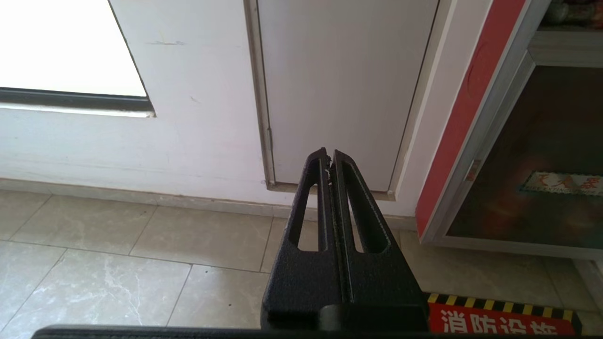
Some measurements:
From the lens, the spot at (470, 142) is about 85.2 cm away.
From the lens, the spot at (432, 159) is about 112.6 cm away.
From the lens, the spot at (558, 277) is about 123.5 cm away.
From the lens, the spot at (555, 304) is about 116.0 cm away.
From the lens, the spot at (566, 205) is about 97.0 cm away.
From the lens, the spot at (489, 149) is about 85.5 cm away.
